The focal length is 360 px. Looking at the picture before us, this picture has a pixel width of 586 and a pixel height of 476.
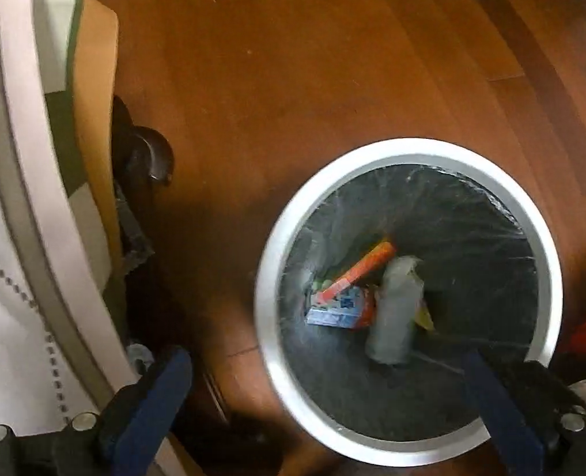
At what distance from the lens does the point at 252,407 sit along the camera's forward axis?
47.0 cm

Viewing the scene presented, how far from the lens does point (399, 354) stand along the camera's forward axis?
1.280 feet

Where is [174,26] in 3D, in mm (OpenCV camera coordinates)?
(-231, -395, 553)

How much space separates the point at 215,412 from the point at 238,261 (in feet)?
0.71

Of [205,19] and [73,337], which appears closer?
[73,337]

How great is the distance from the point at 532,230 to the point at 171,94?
0.55 m

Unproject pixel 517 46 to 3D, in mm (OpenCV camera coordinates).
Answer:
(477, -428, 576)

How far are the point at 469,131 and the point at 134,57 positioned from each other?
613 millimetres

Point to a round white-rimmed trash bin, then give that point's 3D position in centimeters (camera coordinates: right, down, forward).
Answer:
(550, 271), at (21.1, 2.6, 23.5)

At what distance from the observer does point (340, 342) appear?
412 mm

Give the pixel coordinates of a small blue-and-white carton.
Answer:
(339, 310)

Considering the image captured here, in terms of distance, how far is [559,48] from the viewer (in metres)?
0.59

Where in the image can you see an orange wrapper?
(363, 266)

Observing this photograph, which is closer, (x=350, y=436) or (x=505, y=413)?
(x=505, y=413)

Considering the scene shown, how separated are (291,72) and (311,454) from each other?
1.980 ft

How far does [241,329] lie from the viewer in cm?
48.7

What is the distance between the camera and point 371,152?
0.24 m

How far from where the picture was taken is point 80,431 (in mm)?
66

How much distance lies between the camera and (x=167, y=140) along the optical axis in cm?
52.2

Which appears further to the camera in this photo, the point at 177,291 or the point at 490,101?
the point at 490,101
